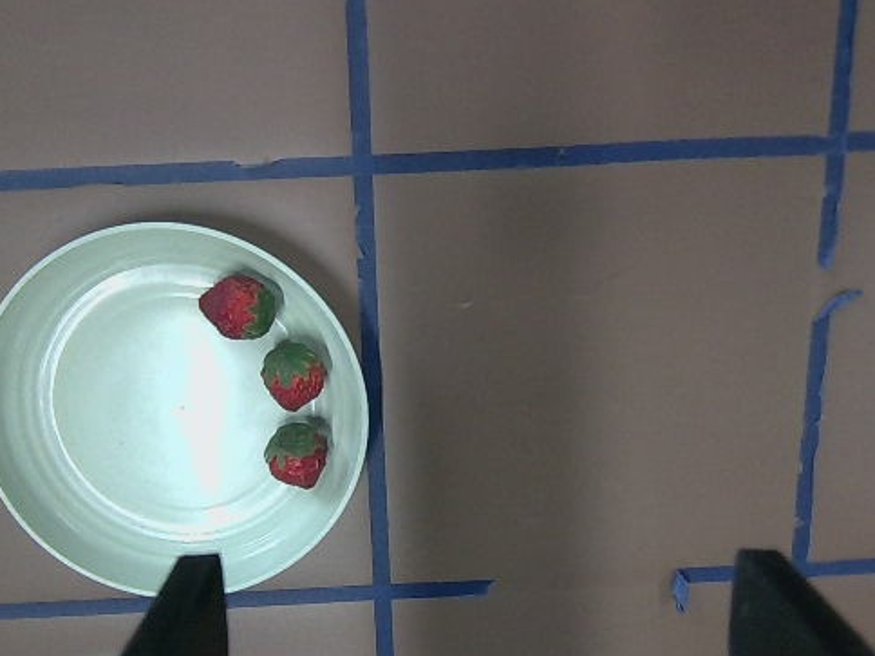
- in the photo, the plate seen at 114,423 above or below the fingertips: Above
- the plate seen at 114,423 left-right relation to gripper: Left
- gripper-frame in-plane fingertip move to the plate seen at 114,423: 17.6 centimeters to the left / 5.0 centimeters down
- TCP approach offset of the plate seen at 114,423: 27.8 centimeters
